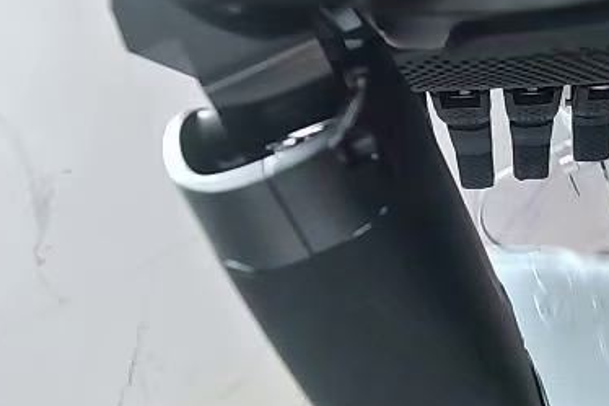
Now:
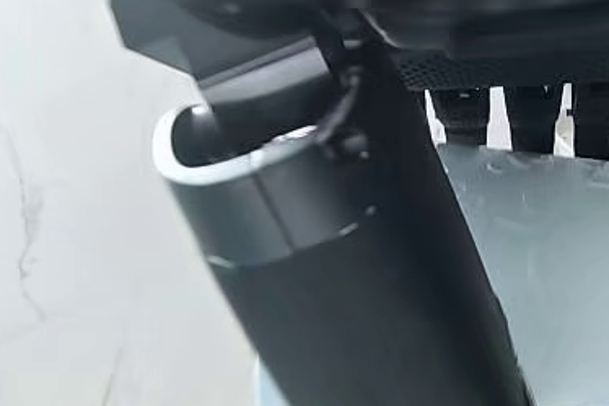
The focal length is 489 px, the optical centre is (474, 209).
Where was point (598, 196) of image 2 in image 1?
moved
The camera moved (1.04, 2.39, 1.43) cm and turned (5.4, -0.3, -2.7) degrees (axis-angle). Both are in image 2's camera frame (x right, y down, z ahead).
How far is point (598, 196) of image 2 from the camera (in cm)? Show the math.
Same point in image 1: it moved, so can't triangulate
Estimated depth: about 11.6 cm
